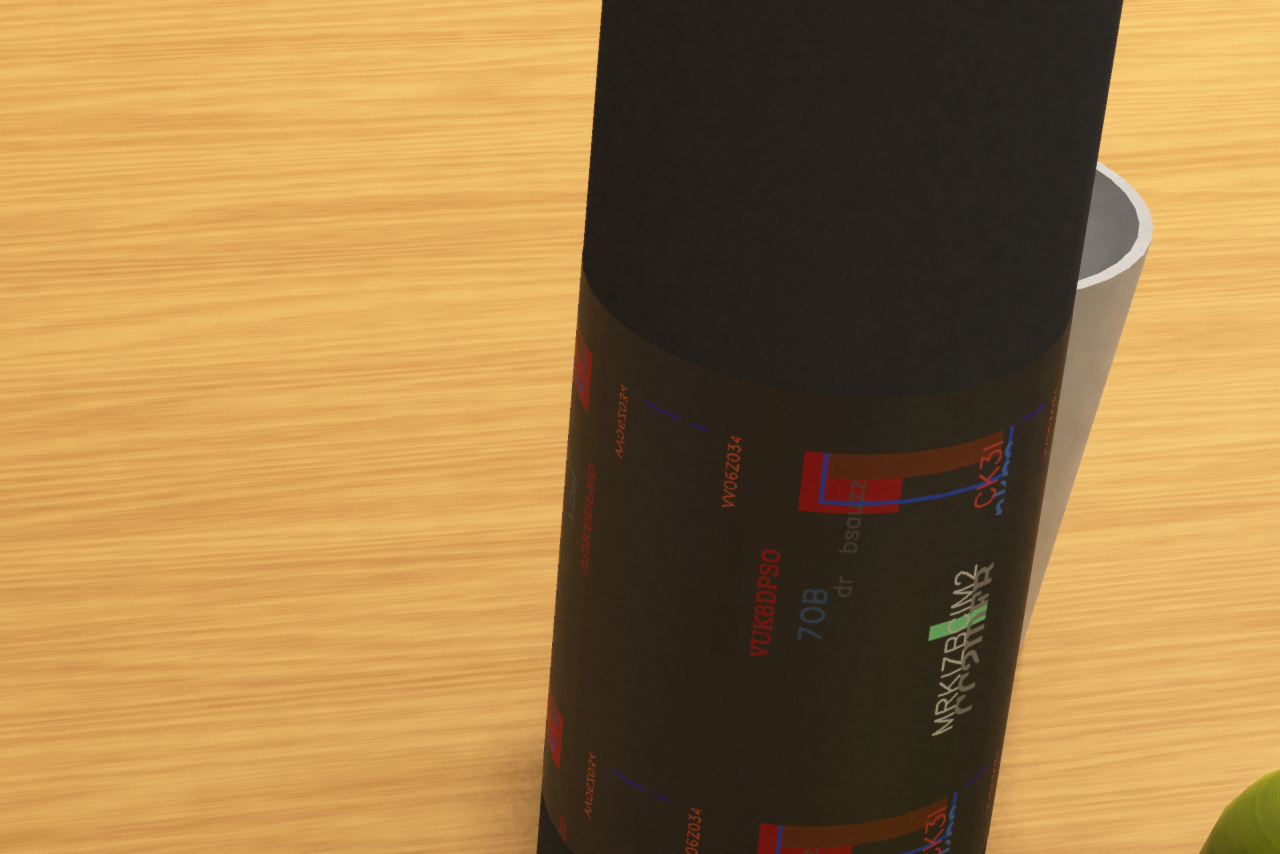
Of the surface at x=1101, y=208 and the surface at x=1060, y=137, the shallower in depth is the surface at x=1060, y=137.
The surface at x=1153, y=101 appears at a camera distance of 1.05 m.
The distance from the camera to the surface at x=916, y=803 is 0.61 m.
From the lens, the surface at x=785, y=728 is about 0.59 m away.
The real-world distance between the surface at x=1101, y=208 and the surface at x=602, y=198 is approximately 0.21 m.
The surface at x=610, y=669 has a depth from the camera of 0.60 m.
